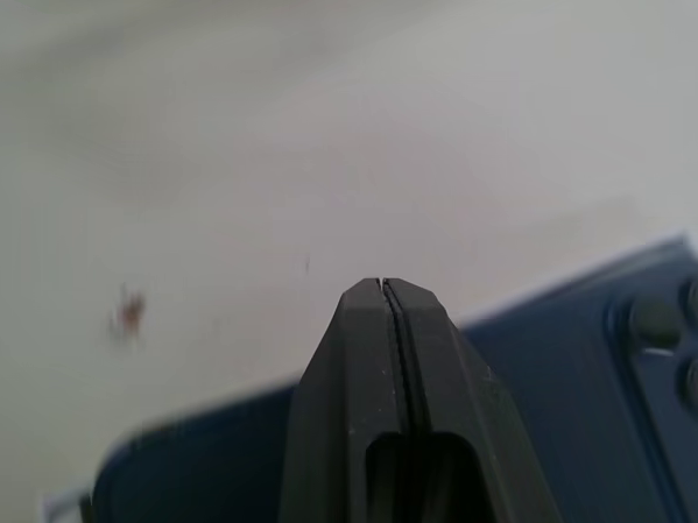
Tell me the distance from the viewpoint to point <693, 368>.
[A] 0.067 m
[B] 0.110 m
[B] 0.110 m
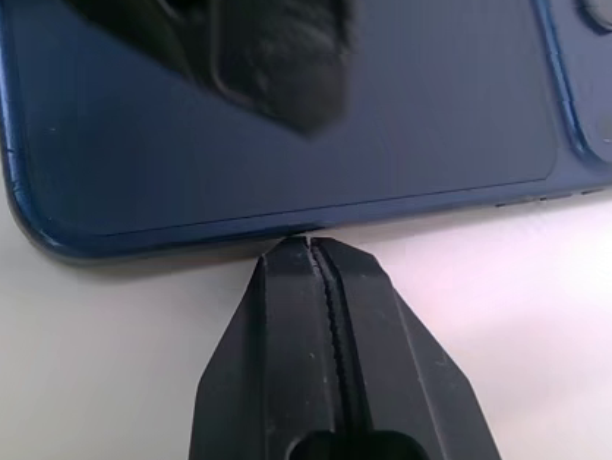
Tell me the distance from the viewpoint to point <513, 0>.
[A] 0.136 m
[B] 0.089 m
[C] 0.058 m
[A] 0.136 m
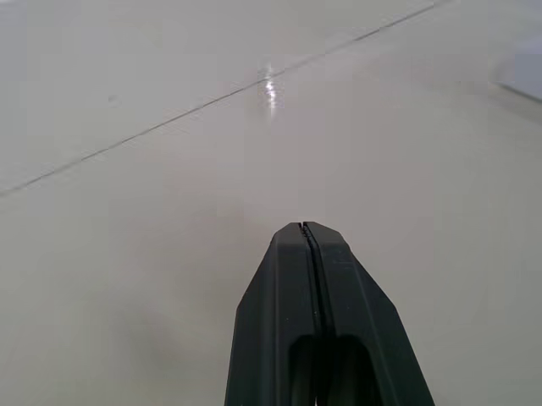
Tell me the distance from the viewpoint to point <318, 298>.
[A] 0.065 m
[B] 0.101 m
[A] 0.065 m
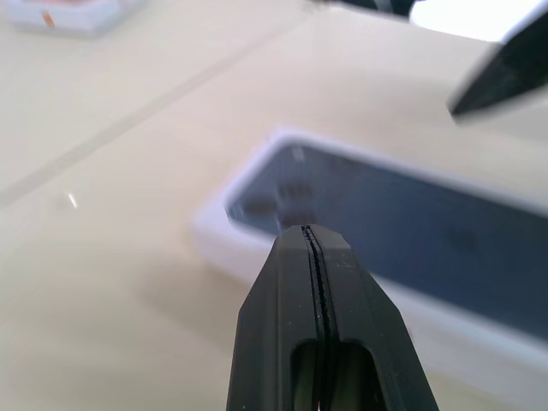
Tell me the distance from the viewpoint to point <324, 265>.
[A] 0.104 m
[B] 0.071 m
[B] 0.071 m
